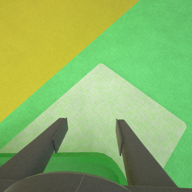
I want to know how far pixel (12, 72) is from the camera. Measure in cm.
The camera sees pixel (12, 72) at a depth of 49.5 centimeters.
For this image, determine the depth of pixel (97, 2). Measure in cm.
The scene depth at pixel (97, 2) is 64.2 centimeters.
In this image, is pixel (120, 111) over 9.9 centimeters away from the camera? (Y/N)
Y.
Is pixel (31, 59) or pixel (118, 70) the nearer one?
Of pixel (31, 59) and pixel (118, 70), the lower depth value goes to pixel (118, 70).
